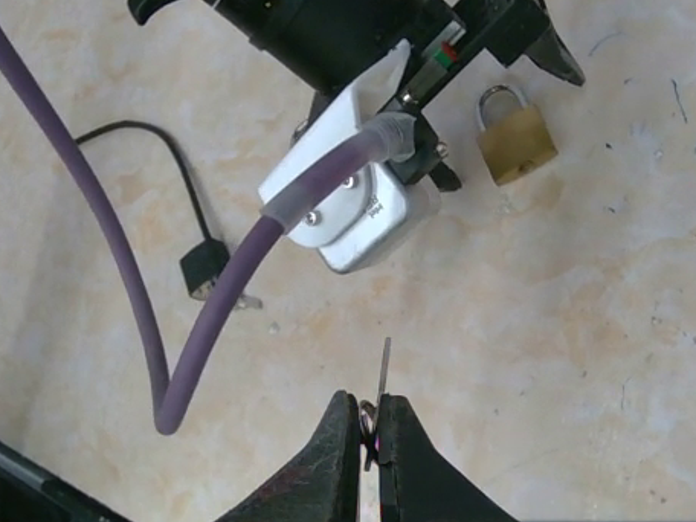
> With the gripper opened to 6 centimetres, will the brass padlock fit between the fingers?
yes
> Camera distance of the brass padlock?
around 35.7 centimetres
